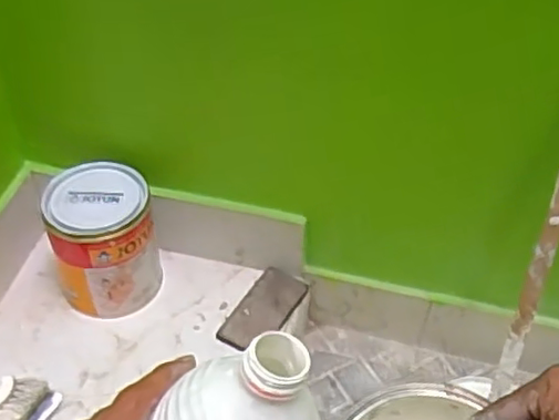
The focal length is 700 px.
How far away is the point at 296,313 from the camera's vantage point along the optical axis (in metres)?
0.798

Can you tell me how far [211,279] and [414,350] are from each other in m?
0.262

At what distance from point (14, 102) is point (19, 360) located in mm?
268

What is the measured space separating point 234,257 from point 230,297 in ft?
0.173

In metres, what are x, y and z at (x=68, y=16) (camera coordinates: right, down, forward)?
(-0.218, -0.200, 0.730)

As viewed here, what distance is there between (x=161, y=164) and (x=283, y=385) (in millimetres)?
534

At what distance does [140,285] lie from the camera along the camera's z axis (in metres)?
0.762

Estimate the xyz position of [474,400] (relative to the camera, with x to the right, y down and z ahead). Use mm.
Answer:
(156, 152, 550)

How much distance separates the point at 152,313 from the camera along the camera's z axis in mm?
786

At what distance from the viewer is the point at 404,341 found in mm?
866

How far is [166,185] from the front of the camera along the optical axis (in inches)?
32.24

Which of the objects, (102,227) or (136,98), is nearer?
(102,227)

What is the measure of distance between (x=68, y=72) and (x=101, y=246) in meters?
0.195

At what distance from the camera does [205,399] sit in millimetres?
325

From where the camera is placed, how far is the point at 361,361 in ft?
2.737

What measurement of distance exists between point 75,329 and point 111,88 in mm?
267

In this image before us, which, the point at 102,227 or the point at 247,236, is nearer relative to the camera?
the point at 102,227

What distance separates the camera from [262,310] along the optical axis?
0.777m

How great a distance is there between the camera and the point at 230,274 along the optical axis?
2.738ft

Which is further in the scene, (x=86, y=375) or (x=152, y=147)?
(x=152, y=147)

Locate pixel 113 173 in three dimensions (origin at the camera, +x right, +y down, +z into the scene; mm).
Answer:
(-173, -38, 737)
